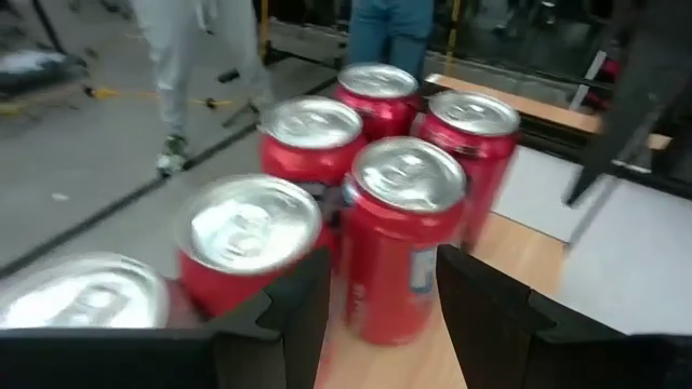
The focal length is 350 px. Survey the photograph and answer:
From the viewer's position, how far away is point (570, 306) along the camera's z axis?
30.7 cm

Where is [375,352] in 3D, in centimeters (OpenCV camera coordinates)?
(1.7, 9.8, 22.2)

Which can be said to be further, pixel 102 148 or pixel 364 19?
pixel 102 148

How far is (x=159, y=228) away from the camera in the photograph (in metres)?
1.50

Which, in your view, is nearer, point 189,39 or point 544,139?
point 544,139

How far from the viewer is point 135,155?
73.75 inches

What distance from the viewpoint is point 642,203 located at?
1.365 ft

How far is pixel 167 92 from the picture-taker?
161.5 cm

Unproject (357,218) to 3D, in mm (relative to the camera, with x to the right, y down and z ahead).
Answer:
(4, 9, 164)

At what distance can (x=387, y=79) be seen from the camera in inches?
9.95

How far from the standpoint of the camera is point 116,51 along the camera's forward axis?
293.8cm

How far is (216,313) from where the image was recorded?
131 mm

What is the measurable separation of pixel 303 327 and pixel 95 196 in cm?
195.1

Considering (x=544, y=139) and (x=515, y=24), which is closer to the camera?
(x=544, y=139)

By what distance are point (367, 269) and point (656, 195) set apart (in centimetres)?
45.2

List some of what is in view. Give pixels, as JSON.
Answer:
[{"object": "shelf board", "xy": [508, 269]}]

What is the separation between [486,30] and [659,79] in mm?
3213

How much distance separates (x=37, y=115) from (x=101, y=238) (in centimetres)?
132.5
